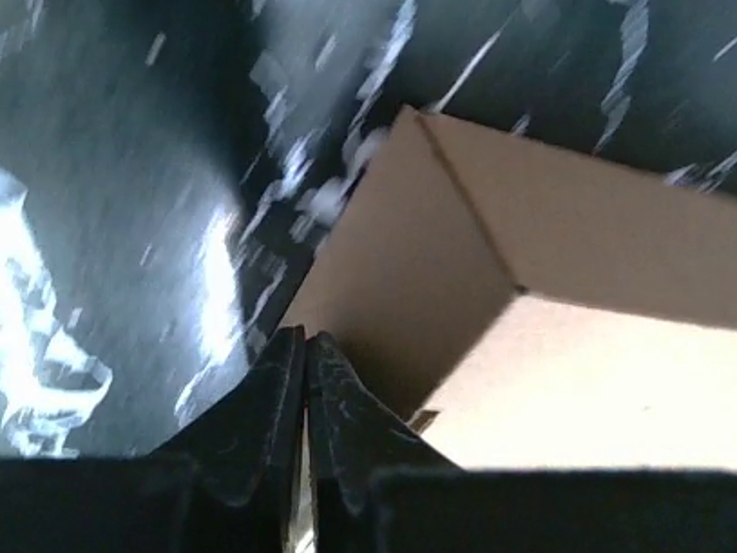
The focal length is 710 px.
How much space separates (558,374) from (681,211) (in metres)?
0.063

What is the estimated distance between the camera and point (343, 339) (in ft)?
0.491

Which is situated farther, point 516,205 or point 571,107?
point 571,107

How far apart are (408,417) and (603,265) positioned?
4.3cm

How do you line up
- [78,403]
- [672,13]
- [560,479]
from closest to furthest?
[560,479] → [672,13] → [78,403]

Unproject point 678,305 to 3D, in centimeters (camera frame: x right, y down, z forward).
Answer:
(5.4, 0.5, 12.7)

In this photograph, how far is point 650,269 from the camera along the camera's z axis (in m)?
0.133

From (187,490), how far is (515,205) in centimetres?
10.0

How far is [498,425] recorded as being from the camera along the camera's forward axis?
13.7 centimetres

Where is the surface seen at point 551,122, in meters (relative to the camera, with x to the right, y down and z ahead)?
(0.039, -0.033, 0.154)

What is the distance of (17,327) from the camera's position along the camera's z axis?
6.10 inches

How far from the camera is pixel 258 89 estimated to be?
0.128 metres

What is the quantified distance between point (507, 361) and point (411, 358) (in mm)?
17

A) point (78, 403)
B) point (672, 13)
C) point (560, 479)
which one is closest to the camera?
point (560, 479)

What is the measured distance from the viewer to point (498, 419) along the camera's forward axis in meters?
0.135

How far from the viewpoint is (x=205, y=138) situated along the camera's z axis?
0.132 metres

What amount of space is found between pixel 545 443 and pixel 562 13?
0.086m

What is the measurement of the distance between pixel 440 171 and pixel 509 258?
2.4cm

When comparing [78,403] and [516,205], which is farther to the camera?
[78,403]

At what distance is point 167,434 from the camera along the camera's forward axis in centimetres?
20.3

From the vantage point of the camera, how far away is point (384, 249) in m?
0.138

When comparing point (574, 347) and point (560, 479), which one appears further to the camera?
point (574, 347)

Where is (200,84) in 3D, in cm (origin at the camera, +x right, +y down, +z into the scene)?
(-3.0, -3.4, 12.4)
